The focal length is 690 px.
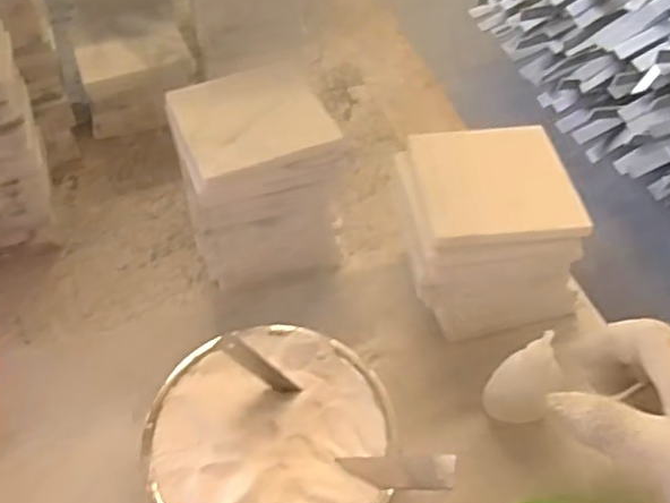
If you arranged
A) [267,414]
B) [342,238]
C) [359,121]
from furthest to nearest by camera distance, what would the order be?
[359,121] → [342,238] → [267,414]

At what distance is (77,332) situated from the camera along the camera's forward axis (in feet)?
1.75

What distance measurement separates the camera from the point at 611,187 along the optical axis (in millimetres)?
1694

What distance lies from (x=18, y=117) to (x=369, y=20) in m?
0.45

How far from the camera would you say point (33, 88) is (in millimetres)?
595

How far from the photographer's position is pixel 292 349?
18.48 inches

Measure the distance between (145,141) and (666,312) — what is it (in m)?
1.44

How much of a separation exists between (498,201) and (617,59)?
4.313ft

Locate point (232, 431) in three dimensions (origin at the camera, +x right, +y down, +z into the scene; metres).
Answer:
(-0.064, 0.107, 0.430)

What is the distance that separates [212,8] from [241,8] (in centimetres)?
2.8

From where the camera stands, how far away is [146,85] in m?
0.62

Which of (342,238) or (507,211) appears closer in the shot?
(507,211)

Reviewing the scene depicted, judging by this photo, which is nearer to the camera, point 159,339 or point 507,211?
point 507,211

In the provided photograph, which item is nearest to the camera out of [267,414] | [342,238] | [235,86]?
[267,414]

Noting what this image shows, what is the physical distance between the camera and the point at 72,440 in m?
0.46

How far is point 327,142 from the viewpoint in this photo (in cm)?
46.7

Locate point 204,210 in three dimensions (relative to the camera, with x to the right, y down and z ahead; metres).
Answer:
(-0.093, -0.030, 0.479)

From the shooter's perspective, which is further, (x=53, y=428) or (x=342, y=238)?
(x=342, y=238)

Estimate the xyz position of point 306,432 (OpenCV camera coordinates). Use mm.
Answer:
(-19, 109, 440)

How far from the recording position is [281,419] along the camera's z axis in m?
0.44

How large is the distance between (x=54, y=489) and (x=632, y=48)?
5.016ft

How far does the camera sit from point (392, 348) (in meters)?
0.53
